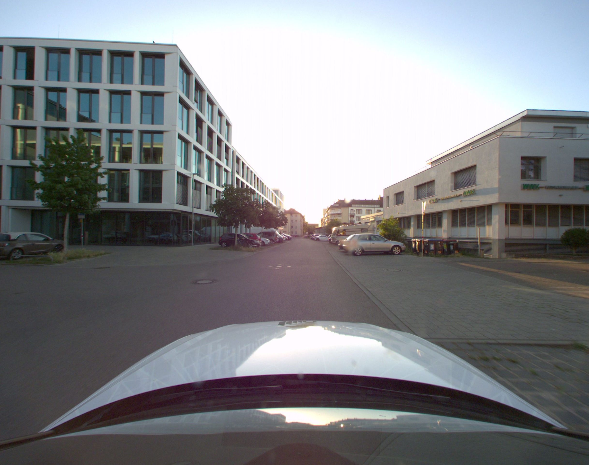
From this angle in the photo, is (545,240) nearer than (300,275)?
No

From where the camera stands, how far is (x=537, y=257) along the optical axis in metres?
14.2

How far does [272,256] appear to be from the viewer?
1526cm

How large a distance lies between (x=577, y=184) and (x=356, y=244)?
1743cm

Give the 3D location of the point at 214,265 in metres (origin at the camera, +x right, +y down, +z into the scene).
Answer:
(-3.90, 1.57, 11.33)

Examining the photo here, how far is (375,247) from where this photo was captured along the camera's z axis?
15.2m

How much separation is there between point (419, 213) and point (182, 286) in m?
27.3

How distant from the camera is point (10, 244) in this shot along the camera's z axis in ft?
40.9

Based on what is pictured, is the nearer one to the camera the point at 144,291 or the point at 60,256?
the point at 144,291

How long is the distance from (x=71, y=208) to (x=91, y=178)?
202 cm

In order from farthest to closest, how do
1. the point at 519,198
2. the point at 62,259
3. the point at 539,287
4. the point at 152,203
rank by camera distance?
the point at 152,203 → the point at 519,198 → the point at 62,259 → the point at 539,287

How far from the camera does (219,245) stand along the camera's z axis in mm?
24123

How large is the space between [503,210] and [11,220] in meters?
40.1

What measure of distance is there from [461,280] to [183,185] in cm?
2274

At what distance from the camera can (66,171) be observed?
520 inches

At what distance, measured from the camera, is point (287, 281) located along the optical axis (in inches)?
288

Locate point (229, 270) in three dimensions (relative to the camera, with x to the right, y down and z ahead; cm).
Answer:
(-263, 151, 939)

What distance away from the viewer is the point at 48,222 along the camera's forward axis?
22695mm

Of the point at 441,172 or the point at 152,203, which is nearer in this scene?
the point at 152,203

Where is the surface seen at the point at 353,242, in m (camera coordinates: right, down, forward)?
(3.79, 0.68, 15.21)

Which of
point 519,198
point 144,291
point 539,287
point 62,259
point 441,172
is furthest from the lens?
point 441,172

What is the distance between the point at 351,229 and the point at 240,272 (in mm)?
24148

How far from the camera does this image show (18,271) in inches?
372
